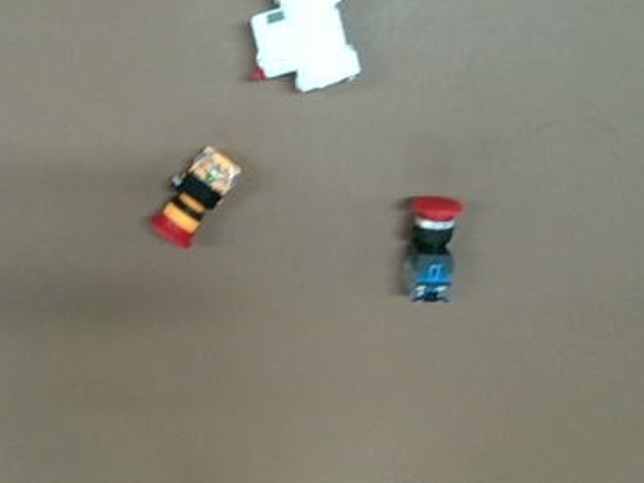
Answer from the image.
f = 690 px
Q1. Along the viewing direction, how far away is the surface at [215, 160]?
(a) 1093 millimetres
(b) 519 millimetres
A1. (b) 519 millimetres

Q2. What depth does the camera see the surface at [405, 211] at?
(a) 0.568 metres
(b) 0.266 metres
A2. (a) 0.568 metres

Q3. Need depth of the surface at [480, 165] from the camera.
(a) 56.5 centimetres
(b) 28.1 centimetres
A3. (a) 56.5 centimetres

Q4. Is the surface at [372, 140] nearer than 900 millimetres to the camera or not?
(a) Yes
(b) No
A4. (a) Yes

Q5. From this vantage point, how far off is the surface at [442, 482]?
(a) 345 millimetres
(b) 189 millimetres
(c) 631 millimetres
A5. (c) 631 millimetres

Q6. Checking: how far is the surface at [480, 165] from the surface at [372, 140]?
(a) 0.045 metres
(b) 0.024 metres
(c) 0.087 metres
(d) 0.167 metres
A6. (c) 0.087 metres

